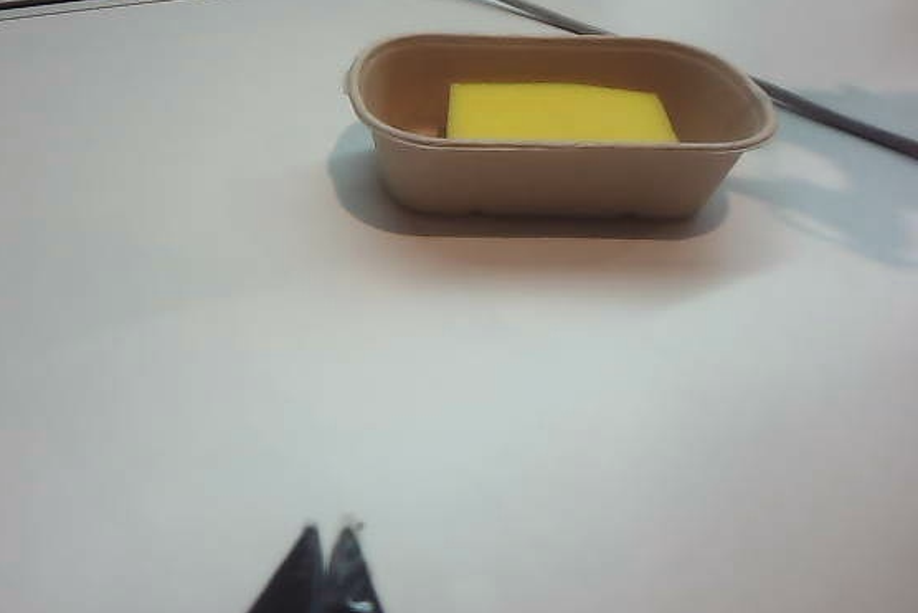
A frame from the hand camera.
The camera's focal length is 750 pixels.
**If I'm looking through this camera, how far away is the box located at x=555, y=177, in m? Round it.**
0.31 metres

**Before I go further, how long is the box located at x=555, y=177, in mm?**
172 millimetres

